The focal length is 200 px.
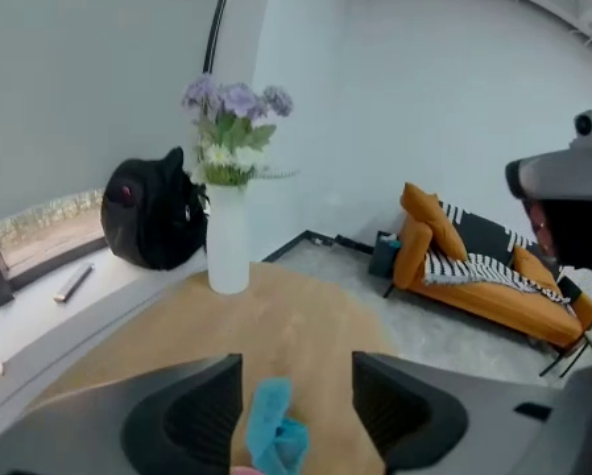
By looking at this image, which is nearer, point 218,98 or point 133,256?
point 218,98

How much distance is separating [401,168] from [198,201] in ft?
4.889

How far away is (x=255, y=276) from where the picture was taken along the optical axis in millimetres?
491

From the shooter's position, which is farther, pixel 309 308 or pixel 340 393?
pixel 309 308

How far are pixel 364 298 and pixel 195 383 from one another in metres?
1.244

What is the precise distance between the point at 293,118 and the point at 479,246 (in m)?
1.589

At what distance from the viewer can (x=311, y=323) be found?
0.369 m

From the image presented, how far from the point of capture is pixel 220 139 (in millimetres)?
287

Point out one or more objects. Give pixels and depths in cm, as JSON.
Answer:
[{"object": "black bag", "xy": [153, 214], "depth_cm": 46.2}]

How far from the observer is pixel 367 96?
53.67 inches

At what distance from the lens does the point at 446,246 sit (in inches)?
36.53

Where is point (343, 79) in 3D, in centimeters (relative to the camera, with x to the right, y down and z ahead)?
(37.1, -127.5, 137.6)

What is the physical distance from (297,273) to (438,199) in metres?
1.463

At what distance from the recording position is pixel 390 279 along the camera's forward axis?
1.378 metres

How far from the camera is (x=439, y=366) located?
2.354 ft

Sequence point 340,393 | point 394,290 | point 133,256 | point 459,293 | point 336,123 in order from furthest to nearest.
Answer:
point 336,123 → point 394,290 → point 459,293 → point 133,256 → point 340,393

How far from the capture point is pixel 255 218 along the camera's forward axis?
3.349 ft

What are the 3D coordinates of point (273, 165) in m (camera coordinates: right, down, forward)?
(-0.115, -0.373, 1.006)
